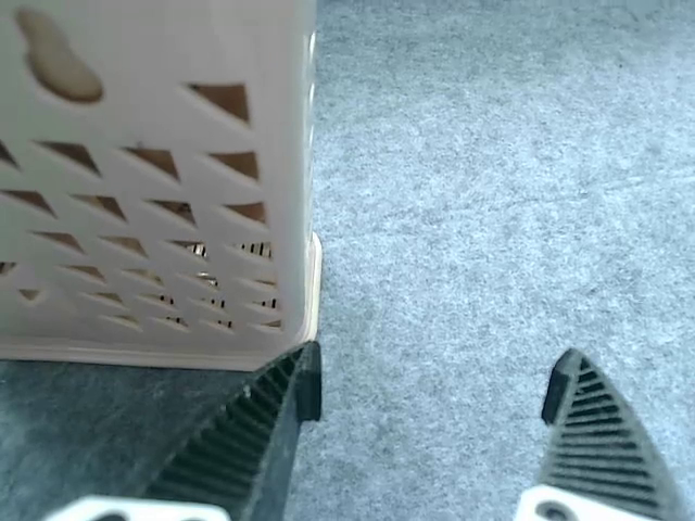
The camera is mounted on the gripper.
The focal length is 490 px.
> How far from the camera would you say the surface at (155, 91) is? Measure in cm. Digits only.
8.2
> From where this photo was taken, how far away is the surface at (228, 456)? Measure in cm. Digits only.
8.6
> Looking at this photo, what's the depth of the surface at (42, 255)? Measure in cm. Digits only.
12.6
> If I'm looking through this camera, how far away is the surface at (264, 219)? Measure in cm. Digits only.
11.7
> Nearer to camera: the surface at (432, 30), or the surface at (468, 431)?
surface at (468, 431)
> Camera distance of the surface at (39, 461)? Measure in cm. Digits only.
16.4
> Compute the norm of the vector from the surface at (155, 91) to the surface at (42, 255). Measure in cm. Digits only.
6.9
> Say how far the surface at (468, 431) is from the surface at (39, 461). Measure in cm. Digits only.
14.8
